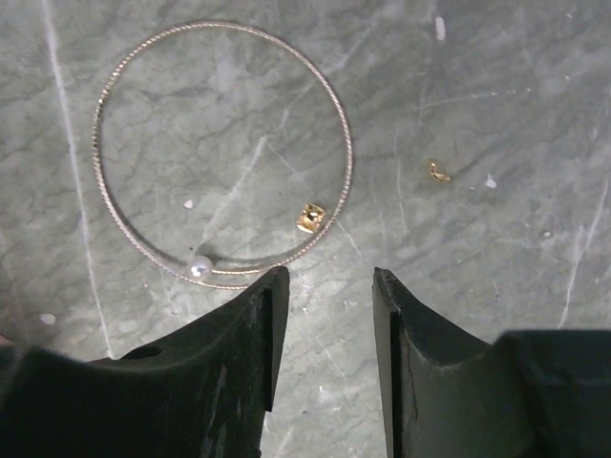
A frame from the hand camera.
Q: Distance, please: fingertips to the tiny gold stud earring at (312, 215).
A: 43 mm
